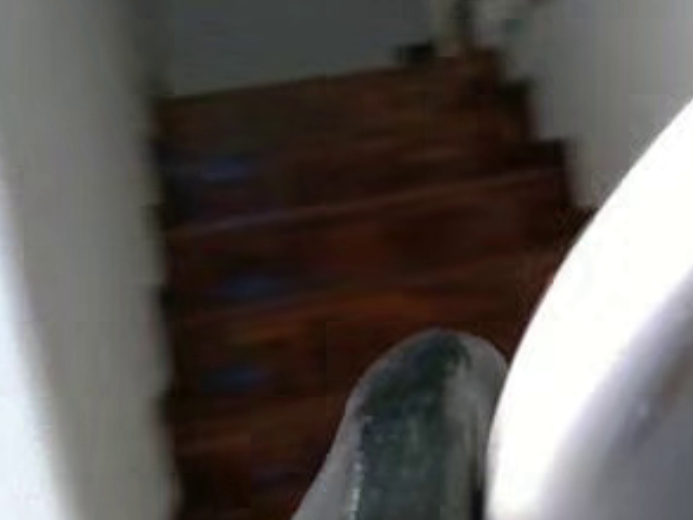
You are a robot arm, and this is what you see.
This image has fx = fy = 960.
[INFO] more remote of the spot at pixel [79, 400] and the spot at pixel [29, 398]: the spot at pixel [79, 400]
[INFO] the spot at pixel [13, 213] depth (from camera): 948 millimeters
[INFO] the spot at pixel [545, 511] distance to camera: 60 millimeters
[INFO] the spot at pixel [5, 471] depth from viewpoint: 887 millimeters
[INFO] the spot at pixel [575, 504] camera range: 59 millimeters
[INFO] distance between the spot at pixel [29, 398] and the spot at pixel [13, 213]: 176 millimeters
